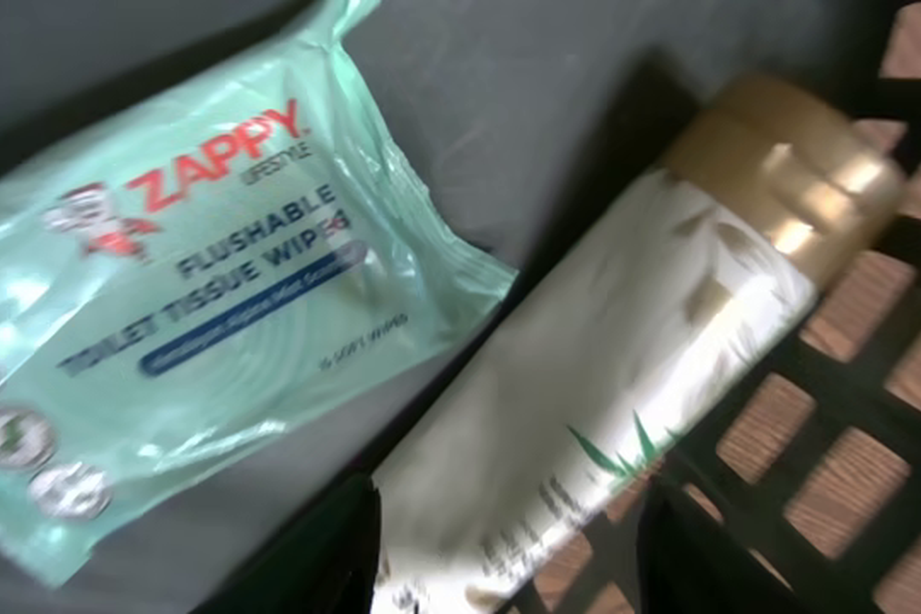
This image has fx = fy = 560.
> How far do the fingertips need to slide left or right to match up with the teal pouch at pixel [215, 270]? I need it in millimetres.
59 mm to the left
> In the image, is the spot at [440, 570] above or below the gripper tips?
below
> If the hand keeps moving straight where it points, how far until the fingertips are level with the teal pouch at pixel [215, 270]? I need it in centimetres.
3.6 cm
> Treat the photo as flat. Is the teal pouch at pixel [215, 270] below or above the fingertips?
above
